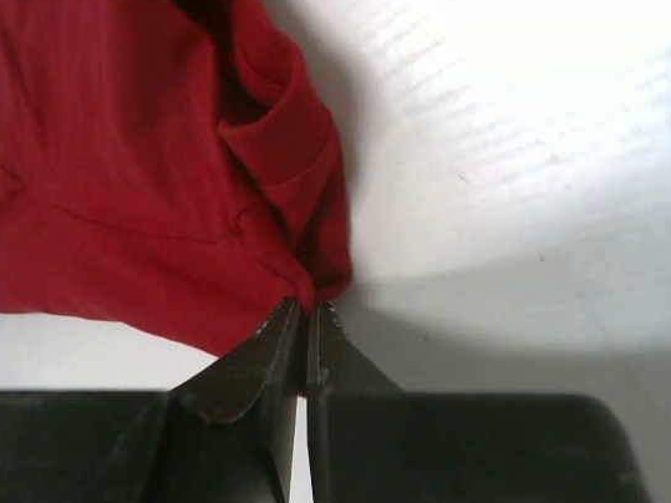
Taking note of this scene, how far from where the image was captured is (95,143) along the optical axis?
0.212 meters

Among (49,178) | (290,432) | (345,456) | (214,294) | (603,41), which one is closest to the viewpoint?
(345,456)

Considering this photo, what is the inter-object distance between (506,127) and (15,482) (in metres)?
0.109

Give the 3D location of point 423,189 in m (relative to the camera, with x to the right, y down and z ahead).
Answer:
(0.023, -0.016, 0.127)

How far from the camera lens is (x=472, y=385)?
0.131 meters

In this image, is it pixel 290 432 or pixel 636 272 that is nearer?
pixel 636 272

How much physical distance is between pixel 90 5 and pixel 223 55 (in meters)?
0.083

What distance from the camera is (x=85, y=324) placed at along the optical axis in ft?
0.919

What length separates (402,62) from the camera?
12.3cm

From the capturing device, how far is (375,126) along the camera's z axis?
0.132m

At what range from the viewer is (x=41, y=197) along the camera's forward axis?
0.265 m

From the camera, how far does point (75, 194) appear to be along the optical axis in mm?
238

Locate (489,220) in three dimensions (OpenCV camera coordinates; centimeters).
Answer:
(3.7, -0.7, 11.8)

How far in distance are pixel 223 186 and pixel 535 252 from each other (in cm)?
9.4

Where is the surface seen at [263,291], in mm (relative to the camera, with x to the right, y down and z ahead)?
(-24, 14, 163)

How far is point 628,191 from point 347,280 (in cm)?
7.6

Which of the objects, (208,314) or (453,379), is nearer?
(453,379)

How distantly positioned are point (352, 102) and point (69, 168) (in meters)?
0.170

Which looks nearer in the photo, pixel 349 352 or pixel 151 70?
pixel 349 352

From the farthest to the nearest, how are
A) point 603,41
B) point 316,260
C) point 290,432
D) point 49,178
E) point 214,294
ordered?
point 49,178, point 214,294, point 316,260, point 290,432, point 603,41

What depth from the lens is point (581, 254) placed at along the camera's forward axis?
0.107m

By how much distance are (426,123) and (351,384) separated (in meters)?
0.070

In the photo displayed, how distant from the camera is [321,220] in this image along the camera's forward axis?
144 mm
